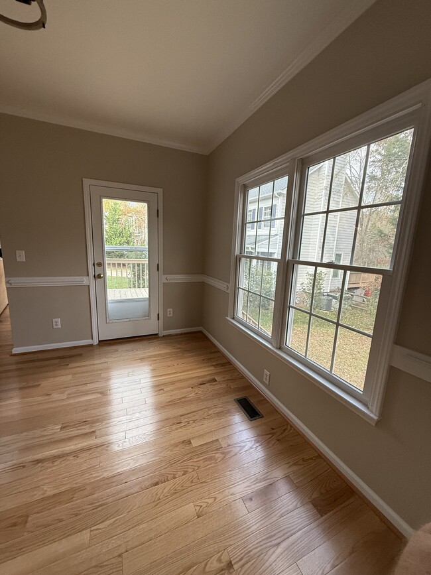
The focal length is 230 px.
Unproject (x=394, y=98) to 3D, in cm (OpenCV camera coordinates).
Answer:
(85, -89, 106)

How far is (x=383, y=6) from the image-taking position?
3.60 feet

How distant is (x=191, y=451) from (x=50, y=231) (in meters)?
2.72

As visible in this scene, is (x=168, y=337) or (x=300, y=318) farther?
(x=168, y=337)

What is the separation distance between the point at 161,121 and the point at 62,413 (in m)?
3.01

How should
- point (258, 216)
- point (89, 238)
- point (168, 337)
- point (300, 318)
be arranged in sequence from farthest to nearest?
point (168, 337) → point (89, 238) → point (258, 216) → point (300, 318)

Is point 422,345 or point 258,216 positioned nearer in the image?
point 422,345

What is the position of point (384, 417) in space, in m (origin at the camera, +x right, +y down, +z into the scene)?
(0.88, 0.67, 1.16)

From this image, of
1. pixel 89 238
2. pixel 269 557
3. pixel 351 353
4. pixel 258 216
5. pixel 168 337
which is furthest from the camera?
pixel 168 337

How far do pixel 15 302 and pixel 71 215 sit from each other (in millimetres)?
1186

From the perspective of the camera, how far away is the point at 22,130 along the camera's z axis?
2.37 metres

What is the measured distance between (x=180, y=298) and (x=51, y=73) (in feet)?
8.64

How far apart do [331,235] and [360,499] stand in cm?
154

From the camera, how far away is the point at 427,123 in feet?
3.18

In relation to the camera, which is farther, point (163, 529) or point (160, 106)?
point (160, 106)

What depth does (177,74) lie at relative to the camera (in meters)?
1.83

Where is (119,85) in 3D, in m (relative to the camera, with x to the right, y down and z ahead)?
(-0.85, -1.78, 1.99)

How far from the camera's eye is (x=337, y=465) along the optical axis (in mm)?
1414

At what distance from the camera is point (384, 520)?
3.82 ft

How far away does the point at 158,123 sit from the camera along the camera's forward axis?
2.56 metres

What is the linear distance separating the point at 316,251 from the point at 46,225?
288 cm

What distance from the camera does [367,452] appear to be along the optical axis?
1251 mm

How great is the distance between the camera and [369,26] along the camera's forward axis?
116 centimetres
